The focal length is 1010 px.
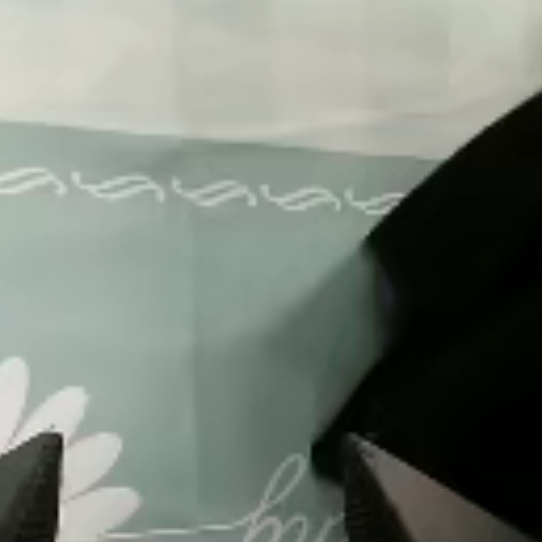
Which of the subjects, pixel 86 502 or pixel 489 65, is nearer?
pixel 86 502

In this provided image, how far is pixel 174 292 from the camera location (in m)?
0.336

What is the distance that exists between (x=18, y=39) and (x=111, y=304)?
0.089 m

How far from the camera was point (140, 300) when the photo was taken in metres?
0.330

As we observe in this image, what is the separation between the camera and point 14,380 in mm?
307

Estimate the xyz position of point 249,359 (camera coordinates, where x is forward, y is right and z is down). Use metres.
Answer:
(0.346, -0.007, 0.030)

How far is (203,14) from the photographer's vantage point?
1.160 ft

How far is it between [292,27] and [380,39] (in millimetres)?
38

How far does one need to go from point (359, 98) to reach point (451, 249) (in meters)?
0.067

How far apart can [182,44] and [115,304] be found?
0.307 ft

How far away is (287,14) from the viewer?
370 millimetres

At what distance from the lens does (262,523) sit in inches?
13.39

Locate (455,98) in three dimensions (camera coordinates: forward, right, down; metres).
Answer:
(0.401, 0.072, -0.067)

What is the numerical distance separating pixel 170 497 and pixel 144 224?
90 millimetres

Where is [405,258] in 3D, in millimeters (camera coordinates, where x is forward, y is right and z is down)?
(372, 49, -5)

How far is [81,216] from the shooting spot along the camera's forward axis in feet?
1.065

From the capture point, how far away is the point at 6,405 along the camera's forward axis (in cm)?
30.5

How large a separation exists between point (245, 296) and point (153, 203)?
45 mm

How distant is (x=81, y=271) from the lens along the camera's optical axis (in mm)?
322
